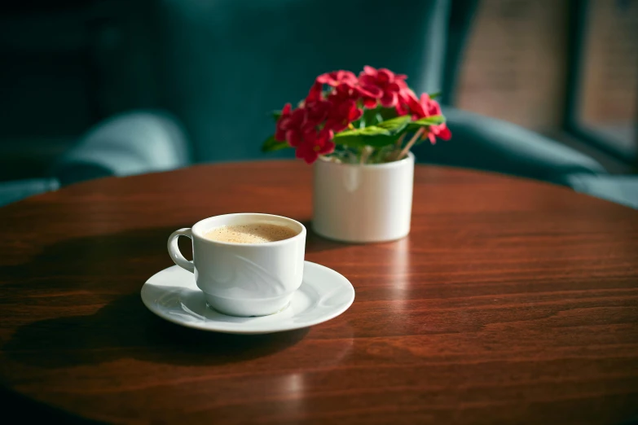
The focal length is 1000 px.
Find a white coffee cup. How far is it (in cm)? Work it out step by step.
Position in the image: (244, 265)
Endpoints: (169, 252), (301, 275)
Size in the image = √((301 - 169)² + (275 - 252)²) = 134 px
True size ≈ 9.3 cm
Distance = focal length × true size / size in the image = 1000 × 9.3 / 134 = 69.4 cm
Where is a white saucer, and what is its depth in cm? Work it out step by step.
Position in the image: (297, 315)
Endpoints: (143, 302), (354, 299)
Size in the image = √((354 - 143)² + (302 - 299)²) = 211 px
True size ≈ 15.1 cm
Distance = focal length × true size / size in the image = 1000 × 15.1 / 211 = 71.6 cm
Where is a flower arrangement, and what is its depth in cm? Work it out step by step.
Position in the image: (358, 120)
Endpoints: (276, 126), (439, 111)
Size in the image = √((439 - 276)² + (126 - 111)²) = 164 px
True size ≈ 14.2 cm
Distance = focal length × true size / size in the image = 1000 × 14.2 / 164 = 86.6 cm
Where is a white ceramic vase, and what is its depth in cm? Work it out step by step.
Position in the image: (363, 200)
Endpoints: (314, 206), (411, 194)
Size in the image = √((411 - 314)² + (206 - 194)²) = 98 px
True size ≈ 8.8 cm
Distance = focal length × true size / size in the image = 1000 × 8.8 / 98 = 89.8 cm
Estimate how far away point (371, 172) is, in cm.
87.9
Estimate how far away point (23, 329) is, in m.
0.698
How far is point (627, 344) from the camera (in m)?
0.688
